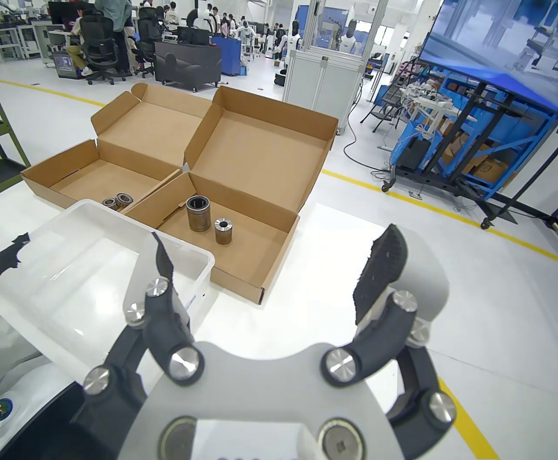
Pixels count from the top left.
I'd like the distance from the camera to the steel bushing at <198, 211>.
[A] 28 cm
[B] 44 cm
B
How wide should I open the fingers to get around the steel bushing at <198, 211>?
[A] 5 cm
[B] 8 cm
A
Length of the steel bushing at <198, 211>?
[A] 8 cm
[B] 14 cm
A
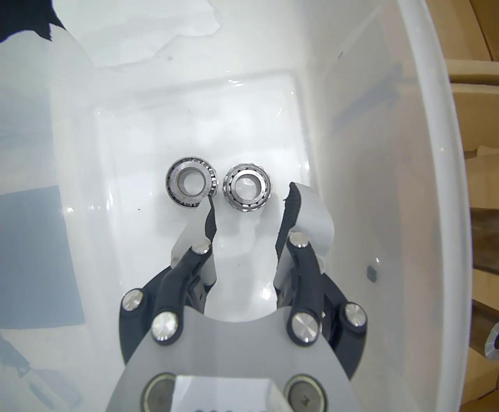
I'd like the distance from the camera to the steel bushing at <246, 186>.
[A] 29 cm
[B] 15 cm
B
